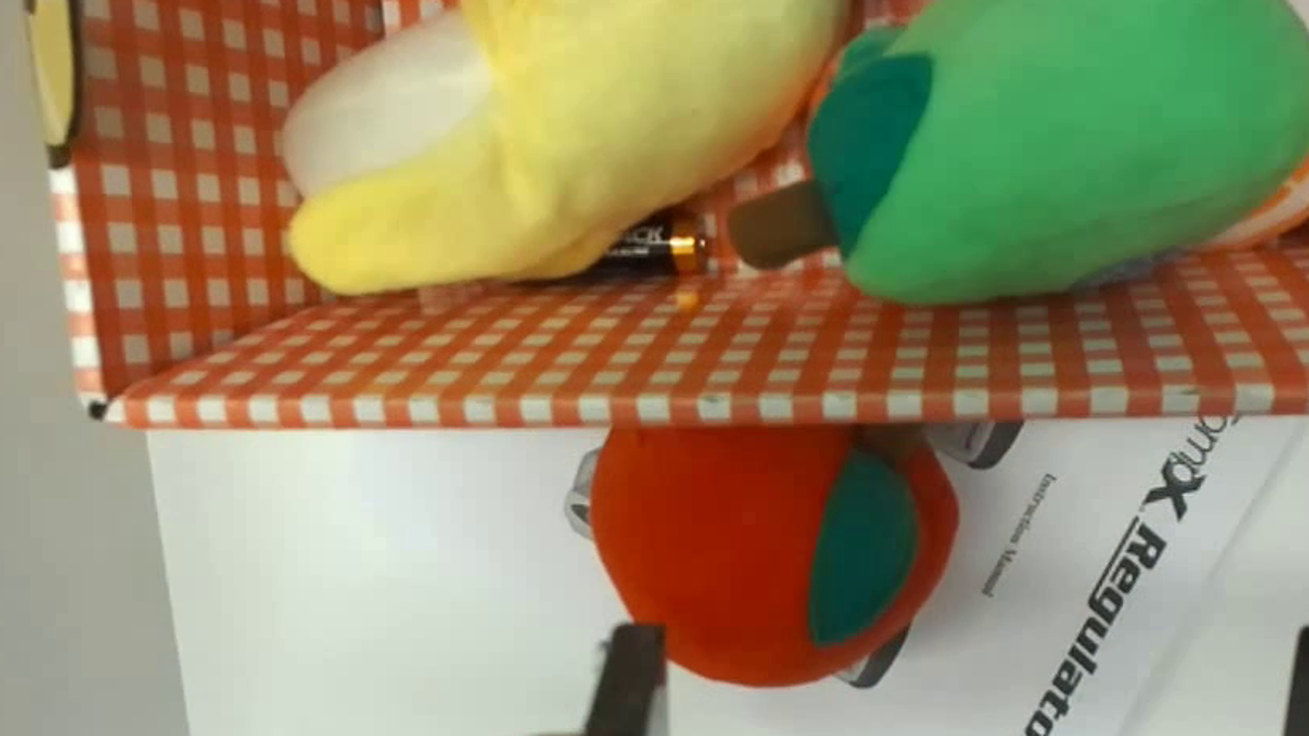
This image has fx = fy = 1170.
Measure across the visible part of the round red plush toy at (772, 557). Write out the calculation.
True size: about 7.7 cm
Edge pixels: (602, 560), (952, 554)
Apparent size = sqrt((952 - 602)^2 + (560 - 554)^2) = 350 px
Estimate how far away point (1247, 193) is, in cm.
17.6
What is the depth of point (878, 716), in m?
0.312
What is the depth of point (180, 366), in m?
0.226
